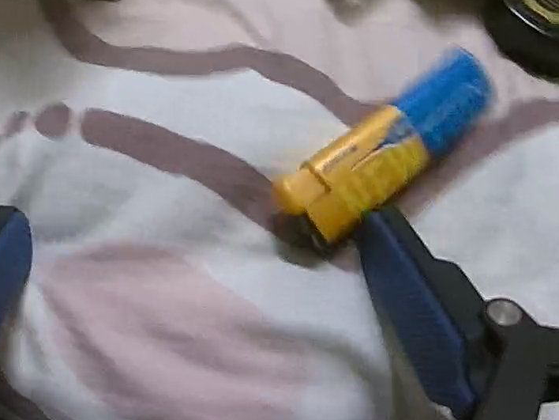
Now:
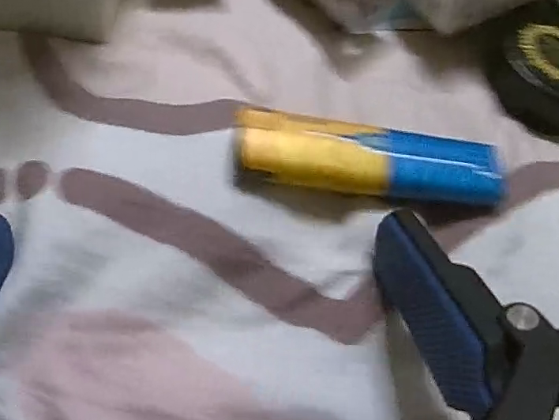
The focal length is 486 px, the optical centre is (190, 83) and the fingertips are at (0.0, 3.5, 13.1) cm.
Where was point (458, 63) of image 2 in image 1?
[455, 9]
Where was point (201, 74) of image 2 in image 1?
[212, 23]
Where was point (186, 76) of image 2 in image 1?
[197, 25]
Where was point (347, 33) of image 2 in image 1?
out of view
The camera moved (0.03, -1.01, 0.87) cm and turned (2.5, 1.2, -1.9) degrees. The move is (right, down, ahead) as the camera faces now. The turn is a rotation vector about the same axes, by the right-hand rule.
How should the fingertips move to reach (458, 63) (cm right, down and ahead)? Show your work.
In image 1: (455, 9)
Lens distortion: too large to triangulate
Depth by eye: about 15.8 cm
Right of the camera: about 9.8 cm
Down from the camera: about -0.7 cm
Offset = (right, down, depth) - fingertips = (9.8, -0.7, 15.8) - (0.0, 3.5, 13.1) = (9.8, -4.2, 2.7) cm
Is that point where the fingertips would close? no
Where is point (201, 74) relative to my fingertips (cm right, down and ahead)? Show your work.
In image 1: (212, 23)
Lens distortion: small
Corrected for the turn = (212, 23) rotated by (-2.5, -1.2, 1.9) degrees = (203, 45)
Disparity in y = 45 - 74 = -29 px
Pixels from centre = 45 - 83 = -38 px
Depth = (focal length * move down - pixels from centre * move ahead) / disparity = (486 * (-1.01) - (-38) * 0.87) / (-29) = (-490.86 - (-33.06)) / (-29) = -457.8 / (-29) = 15.8 cm
Right of the camera = (x - centre x) * depth / focal length = (201 - 190) * 15.8 / 486 = 0.4 cm
Down from the camera = (y - centre y) * depth / focal length = (74 - 83) * 15.8 / 486 = -0.3 cm
Offset = (right, down, depth) - fingertips = (0.4, -0.3, 15.8) - (0.0, 3.5, 13.1) = (0.4, -3.8, 2.7) cm
Is that point where the fingertips would close? no
